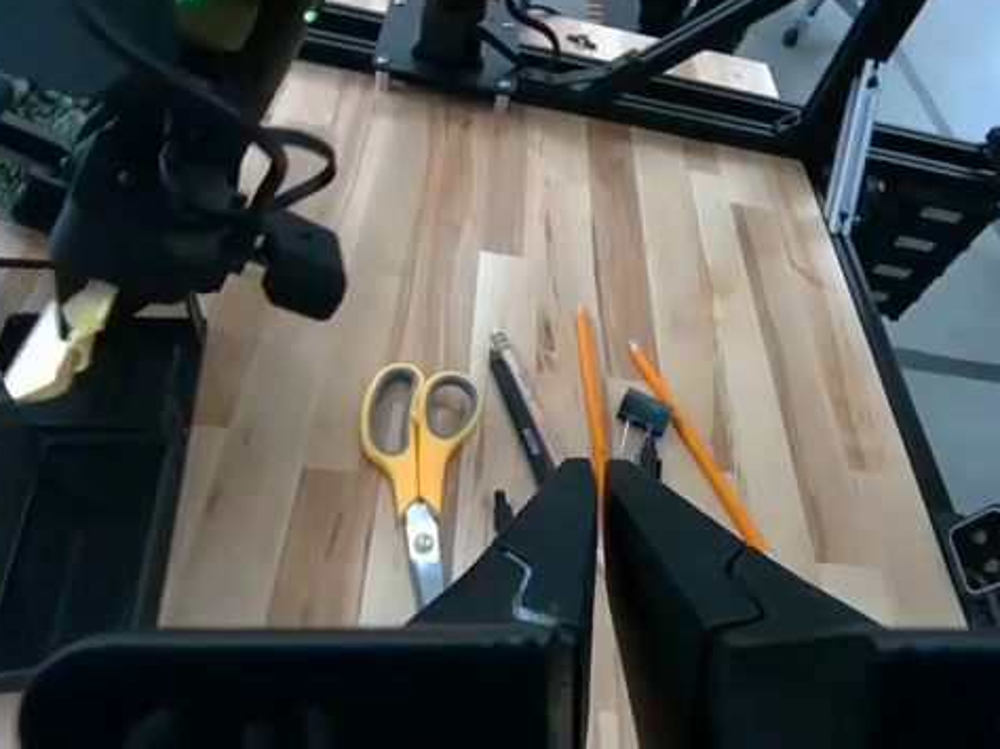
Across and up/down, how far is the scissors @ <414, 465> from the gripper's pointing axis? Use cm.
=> left: 8.8 cm, then down: 12.6 cm
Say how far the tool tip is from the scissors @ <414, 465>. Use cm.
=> 29.6 cm
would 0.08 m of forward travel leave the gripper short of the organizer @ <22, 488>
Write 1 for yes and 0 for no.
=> 1
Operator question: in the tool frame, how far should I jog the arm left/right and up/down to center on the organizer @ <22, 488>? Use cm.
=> left: 24.8 cm, then down: 9.6 cm
